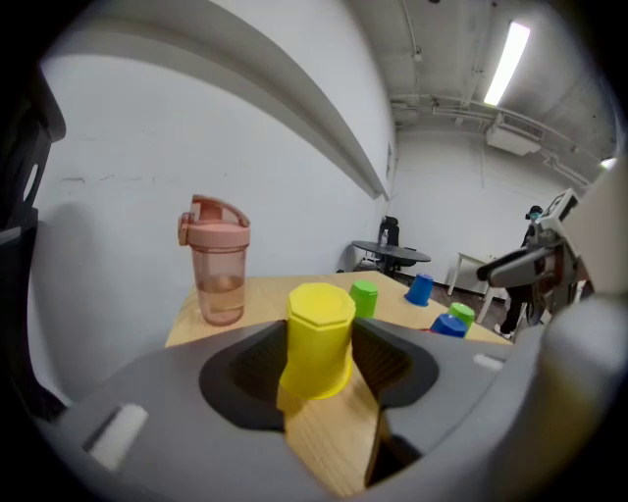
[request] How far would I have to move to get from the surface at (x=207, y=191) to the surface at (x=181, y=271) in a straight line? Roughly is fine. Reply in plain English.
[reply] A string stretched from the surface at (x=207, y=191) to the surface at (x=181, y=271) would measure 26 centimetres.
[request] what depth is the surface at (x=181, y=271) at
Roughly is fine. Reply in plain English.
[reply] The estimated depth of the surface at (x=181, y=271) from the camera is 36 centimetres.
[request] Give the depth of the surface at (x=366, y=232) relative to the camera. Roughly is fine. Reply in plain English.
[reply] Measured from the camera, the surface at (x=366, y=232) is 210 centimetres away.
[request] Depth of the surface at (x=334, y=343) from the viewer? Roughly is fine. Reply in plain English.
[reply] In this image, the depth of the surface at (x=334, y=343) is roughly 8 centimetres.
